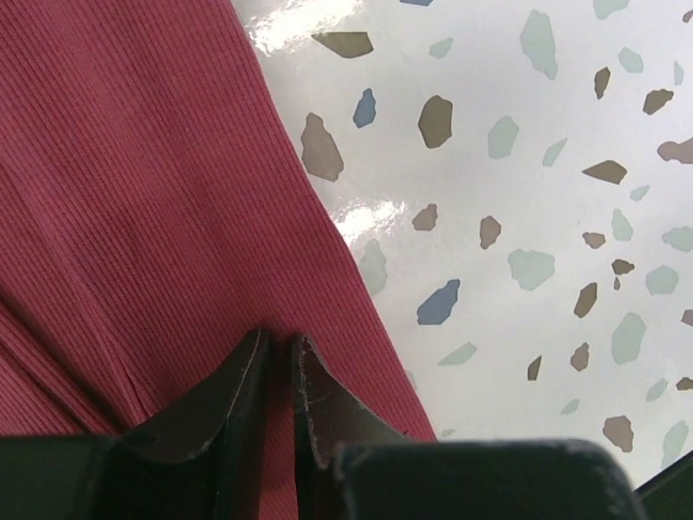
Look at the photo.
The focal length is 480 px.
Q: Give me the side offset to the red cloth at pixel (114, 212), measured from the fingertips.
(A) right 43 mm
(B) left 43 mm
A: B
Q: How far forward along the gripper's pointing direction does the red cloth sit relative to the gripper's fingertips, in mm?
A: 15 mm
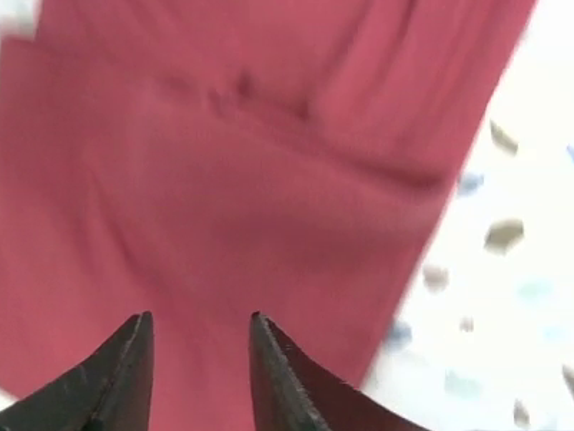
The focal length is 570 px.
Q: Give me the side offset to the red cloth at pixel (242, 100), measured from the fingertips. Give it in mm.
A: right 17 mm
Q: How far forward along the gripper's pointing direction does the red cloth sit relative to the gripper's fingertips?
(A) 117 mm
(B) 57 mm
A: A
